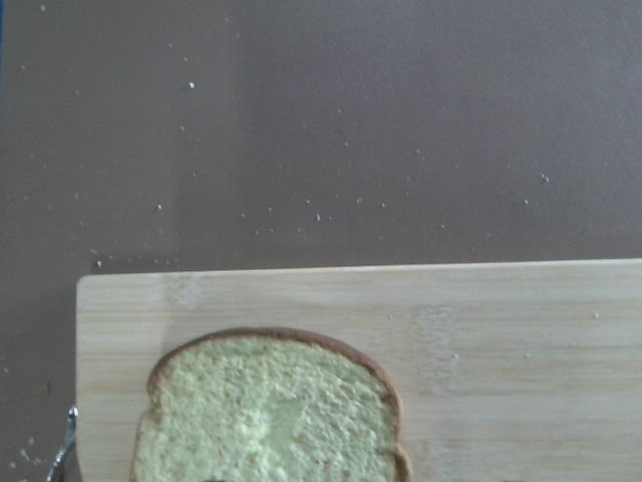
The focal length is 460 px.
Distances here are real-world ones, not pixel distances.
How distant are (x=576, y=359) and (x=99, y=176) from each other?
0.236 metres

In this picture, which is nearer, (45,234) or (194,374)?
(194,374)

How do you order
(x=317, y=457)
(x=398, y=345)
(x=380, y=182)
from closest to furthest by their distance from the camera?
1. (x=317, y=457)
2. (x=398, y=345)
3. (x=380, y=182)

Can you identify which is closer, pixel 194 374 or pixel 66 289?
pixel 194 374

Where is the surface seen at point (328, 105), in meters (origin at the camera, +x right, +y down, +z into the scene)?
(0.003, -0.064, 0.224)

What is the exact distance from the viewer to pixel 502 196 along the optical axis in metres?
0.215

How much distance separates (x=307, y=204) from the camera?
0.732ft

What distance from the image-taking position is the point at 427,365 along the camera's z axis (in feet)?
0.651

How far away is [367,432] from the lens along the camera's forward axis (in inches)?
7.07

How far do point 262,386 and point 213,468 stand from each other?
0.037m

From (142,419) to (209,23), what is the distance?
0.186 meters

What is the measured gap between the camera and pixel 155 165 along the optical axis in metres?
0.231

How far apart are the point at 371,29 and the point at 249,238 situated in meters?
0.117

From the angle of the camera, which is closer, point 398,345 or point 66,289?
point 398,345

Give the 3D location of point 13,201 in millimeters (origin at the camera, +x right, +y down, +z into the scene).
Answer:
(-158, -20, 237)

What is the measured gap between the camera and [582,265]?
0.196 meters

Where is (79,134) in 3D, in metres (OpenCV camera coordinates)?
(-0.123, -0.054, 0.235)

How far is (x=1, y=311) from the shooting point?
235 millimetres

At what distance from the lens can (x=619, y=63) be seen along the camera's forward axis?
21.2 cm

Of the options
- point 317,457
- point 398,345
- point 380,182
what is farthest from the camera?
point 380,182

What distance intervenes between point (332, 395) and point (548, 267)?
0.105 metres

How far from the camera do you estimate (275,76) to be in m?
0.227

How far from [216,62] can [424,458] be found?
20.7 centimetres
